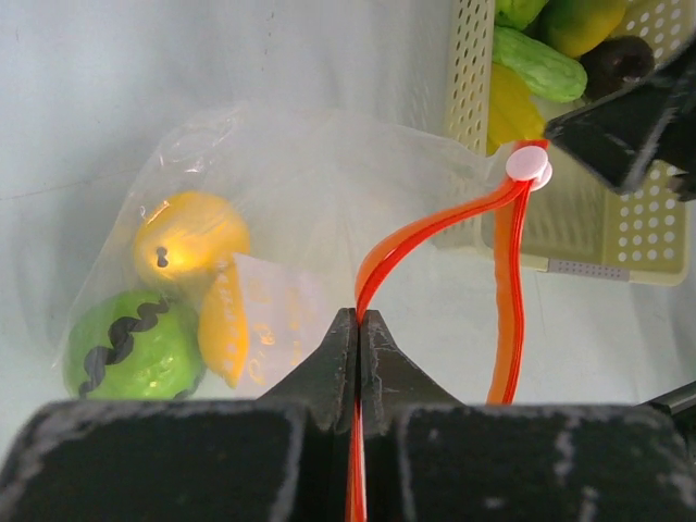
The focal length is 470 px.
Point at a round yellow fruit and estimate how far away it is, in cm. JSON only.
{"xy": [191, 234], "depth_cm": 28.7}
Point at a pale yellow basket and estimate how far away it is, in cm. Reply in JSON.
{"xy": [598, 234], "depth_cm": 46.5}
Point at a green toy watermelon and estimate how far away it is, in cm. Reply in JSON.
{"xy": [134, 359], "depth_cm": 26.5}
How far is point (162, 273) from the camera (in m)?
0.283
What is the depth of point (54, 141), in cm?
32.5
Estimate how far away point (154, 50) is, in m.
0.349
